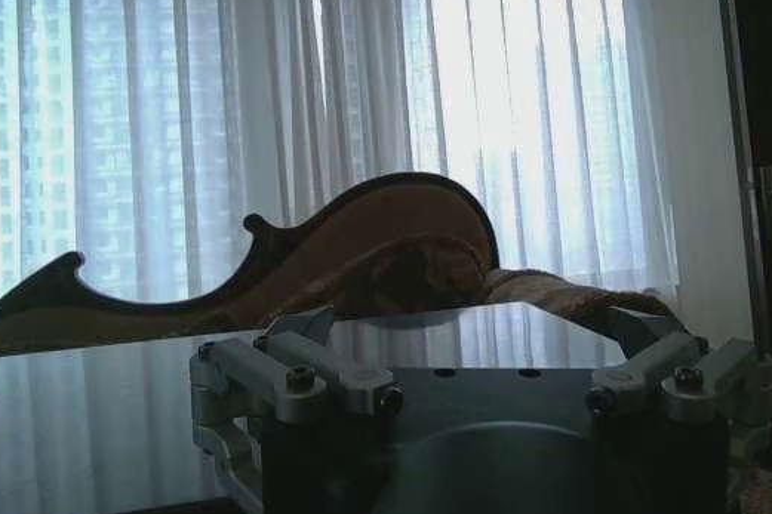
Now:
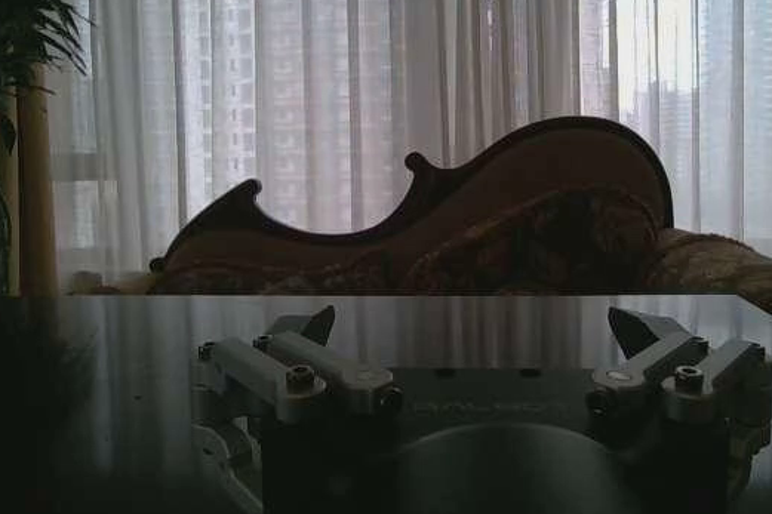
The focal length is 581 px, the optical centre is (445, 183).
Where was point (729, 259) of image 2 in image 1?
[541, 288]
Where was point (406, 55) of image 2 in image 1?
[241, 120]
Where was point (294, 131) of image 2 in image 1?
[117, 205]
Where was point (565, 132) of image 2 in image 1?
[399, 187]
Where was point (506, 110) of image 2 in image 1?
[343, 172]
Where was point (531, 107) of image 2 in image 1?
[367, 167]
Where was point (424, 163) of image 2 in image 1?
[263, 224]
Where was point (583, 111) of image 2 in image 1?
[415, 168]
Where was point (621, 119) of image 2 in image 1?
[449, 173]
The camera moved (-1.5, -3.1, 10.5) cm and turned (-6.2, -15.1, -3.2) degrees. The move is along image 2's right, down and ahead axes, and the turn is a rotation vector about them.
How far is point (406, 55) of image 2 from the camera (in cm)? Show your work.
In image 1: (241, 120)
Lens distortion: small
With the camera's turn undone = (241, 120) rotated by (6.2, 15.1, 3.2) degrees = (405, 53)
Shift in y = 53 - 55 = -2 px, too small to triangulate
Estimated depth ~ 241.4 cm
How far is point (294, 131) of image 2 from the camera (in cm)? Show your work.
In image 1: (117, 205)
Lens distortion: small
With the camera's turn undone = (117, 205) rotated by (6.2, 15.1, 3.2) degrees = (297, 130)
Shift in x = 297 - 294 = 3 px, too small to triangulate
Estimated depth ~ 244.3 cm
